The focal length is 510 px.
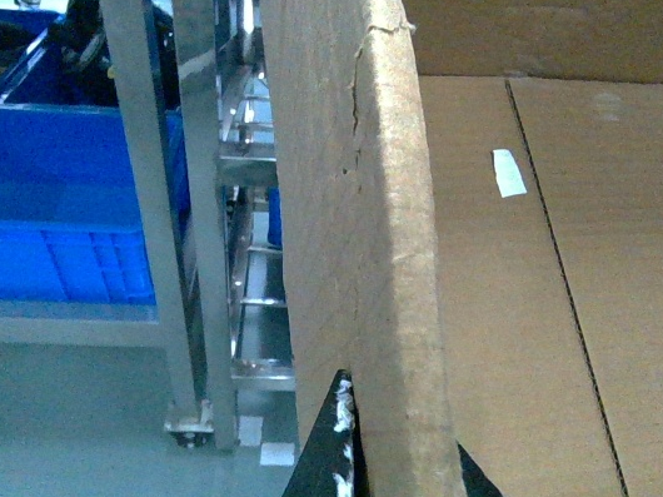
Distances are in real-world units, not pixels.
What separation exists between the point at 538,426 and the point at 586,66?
230 millimetres

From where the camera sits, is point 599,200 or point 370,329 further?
point 599,200

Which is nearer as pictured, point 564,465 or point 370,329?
point 370,329

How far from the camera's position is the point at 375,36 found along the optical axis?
0.233 feet

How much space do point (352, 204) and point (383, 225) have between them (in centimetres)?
1.6

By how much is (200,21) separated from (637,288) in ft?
1.298

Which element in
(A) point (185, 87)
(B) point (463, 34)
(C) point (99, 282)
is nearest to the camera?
(B) point (463, 34)

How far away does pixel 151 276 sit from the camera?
702 mm

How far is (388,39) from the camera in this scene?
0.233ft

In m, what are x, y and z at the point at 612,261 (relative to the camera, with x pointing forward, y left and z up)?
(0.292, -0.160, -0.007)

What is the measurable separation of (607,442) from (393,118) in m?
0.246

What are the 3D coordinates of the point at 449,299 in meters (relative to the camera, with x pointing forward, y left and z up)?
(0.278, -0.065, -0.028)

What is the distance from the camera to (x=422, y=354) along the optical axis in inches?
2.45

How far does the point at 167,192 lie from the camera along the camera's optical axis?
0.562 metres

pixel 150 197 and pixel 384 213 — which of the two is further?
pixel 150 197

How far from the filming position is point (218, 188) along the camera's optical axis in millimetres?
563

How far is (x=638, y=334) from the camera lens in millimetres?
274

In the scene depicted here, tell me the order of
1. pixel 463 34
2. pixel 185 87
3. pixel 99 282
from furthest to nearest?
1. pixel 99 282
2. pixel 185 87
3. pixel 463 34

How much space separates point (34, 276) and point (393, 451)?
751mm

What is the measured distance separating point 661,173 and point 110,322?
65.7cm

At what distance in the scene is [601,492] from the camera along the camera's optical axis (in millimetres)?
234

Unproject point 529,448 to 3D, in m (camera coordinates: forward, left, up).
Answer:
(0.239, -0.095, -0.096)

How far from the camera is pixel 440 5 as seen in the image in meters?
0.277
